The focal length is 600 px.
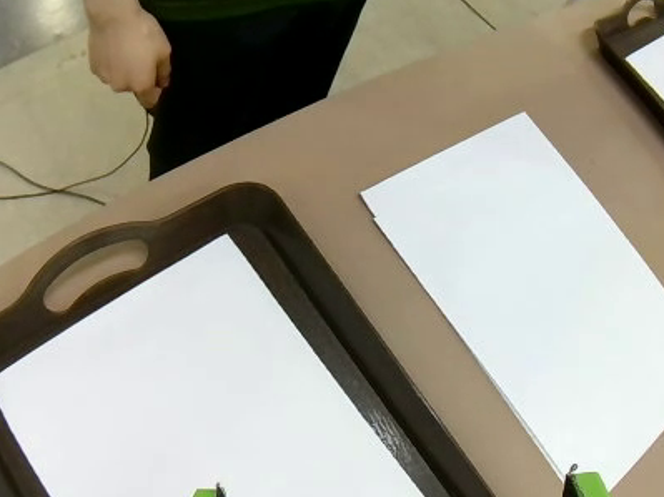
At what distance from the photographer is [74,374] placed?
383 millimetres

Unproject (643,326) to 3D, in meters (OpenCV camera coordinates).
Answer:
(0.286, 0.067, 0.500)

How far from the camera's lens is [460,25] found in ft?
6.168

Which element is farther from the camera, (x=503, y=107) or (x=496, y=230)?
(x=503, y=107)

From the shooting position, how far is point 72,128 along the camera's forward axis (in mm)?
1447

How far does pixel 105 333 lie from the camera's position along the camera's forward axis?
399 millimetres

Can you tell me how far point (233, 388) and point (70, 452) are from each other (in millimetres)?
122

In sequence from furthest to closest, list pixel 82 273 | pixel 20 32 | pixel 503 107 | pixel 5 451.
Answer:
pixel 20 32, pixel 503 107, pixel 82 273, pixel 5 451

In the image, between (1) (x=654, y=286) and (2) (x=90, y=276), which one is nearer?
(2) (x=90, y=276)

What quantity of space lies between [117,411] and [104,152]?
47.06 inches

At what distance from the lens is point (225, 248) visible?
1.450 ft

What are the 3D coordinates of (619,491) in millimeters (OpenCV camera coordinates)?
(239, 198, 432)

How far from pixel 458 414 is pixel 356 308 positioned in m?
0.112

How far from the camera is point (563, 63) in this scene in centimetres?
61.8

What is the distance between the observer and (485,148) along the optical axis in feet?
1.775

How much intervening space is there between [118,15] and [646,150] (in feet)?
1.814

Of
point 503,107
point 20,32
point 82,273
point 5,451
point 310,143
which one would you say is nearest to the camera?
point 5,451

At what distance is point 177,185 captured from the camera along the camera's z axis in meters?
0.462

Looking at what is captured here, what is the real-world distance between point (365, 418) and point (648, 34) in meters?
0.620

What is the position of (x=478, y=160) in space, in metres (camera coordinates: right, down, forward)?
(0.132, -0.082, 0.534)

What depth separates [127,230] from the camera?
408 mm

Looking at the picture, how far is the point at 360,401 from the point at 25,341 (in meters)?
0.241

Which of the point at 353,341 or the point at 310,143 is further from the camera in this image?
the point at 310,143
